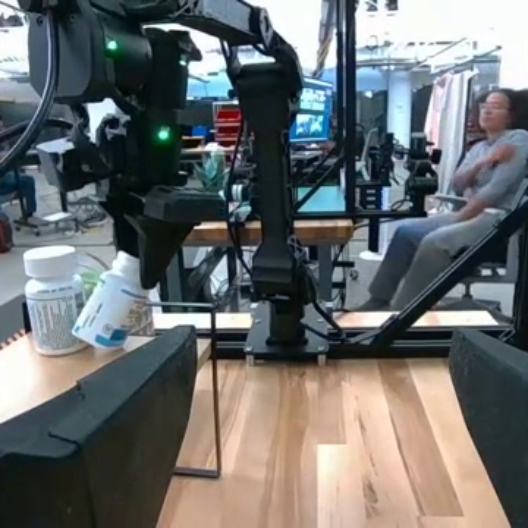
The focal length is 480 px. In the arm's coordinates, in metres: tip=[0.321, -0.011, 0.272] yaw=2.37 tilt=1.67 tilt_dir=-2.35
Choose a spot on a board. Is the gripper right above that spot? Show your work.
Board: pixel (6, 385)
Going straight down, the gripper lands: below the picture
Error right in the picture: about -0.252 m
Error up in the picture: about 0.253 m
Picture right, in the arm's axes = (cos(yaw), sin(yaw)) = (cos(2.37), sin(2.37)) = (-0.717, 0.697)
Picture up, in the arm's axes = (-sin(yaw), cos(yaw)) = (-0.697, -0.717)
Move = error right * picture right + error up * picture up = -0.252 * (-0.717, 0.697) + 0.253 * (-0.697, -0.717) = (0.004, -0.357) m
Goal = tip + move = (0.321, -0.011) + (0.004, -0.357) = (0.325, -0.368) m
Length of the move = sqrt(0.004^2 + (-0.357)^2) = 0.357 m
Lined up (within 0.02 m)? 0.357 >= 0.02, so no
